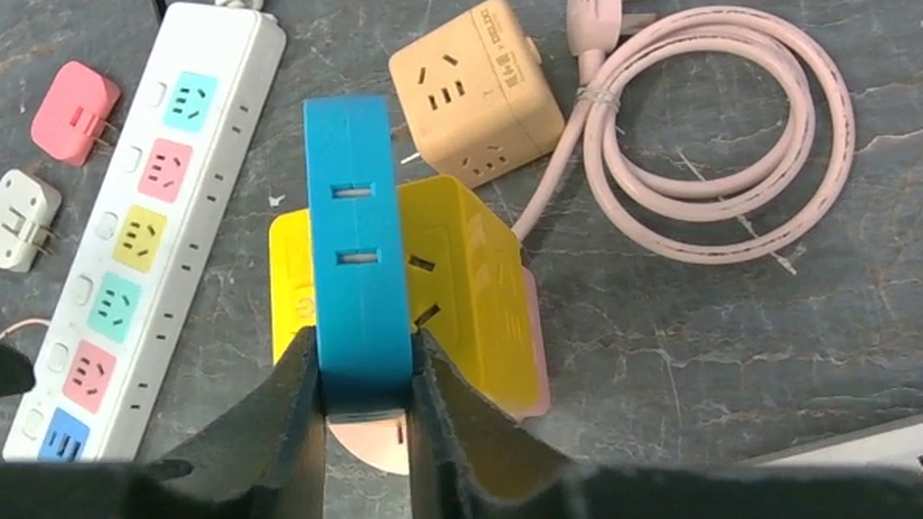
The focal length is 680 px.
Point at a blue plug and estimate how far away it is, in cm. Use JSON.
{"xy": [355, 248], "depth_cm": 13.0}
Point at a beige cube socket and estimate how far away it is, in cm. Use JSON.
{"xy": [467, 77], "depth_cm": 27.7}
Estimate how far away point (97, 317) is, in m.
0.39
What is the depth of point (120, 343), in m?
0.38
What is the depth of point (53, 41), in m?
0.52
